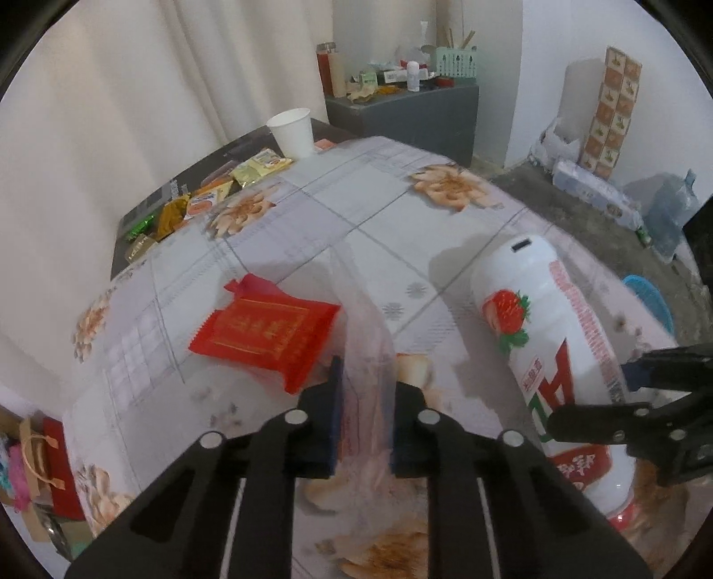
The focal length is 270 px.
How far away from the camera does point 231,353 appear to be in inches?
7.00

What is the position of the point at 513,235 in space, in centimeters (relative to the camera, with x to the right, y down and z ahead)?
(14.2, -5.8, 21.6)

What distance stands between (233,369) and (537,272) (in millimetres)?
210

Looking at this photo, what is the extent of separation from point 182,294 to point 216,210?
5.19 inches

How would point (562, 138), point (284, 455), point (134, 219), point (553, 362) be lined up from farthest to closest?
point (562, 138) → point (134, 219) → point (553, 362) → point (284, 455)

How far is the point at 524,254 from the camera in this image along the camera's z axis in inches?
5.42

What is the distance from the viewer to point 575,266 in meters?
0.191

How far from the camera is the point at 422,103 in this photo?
2.168ft

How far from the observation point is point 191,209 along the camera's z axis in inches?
14.52

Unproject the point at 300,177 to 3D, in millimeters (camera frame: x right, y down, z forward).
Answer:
(-70, -152, 312)

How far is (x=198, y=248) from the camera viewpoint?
26.8 centimetres

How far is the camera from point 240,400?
0.561 feet

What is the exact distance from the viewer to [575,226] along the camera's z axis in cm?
81.2

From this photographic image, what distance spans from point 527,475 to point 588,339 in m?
0.095

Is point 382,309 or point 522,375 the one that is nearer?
point 522,375

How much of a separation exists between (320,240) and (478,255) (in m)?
0.138

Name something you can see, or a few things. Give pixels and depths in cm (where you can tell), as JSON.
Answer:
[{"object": "red snack packet", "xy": [263, 341], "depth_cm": 17.5}, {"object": "flowered tablecloth", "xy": [312, 214], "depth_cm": 26.5}, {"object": "thin clear plastic bag", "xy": [368, 339]}, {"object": "paper cup", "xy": [292, 132], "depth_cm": 36.8}]

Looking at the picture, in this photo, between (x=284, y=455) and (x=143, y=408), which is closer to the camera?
(x=284, y=455)
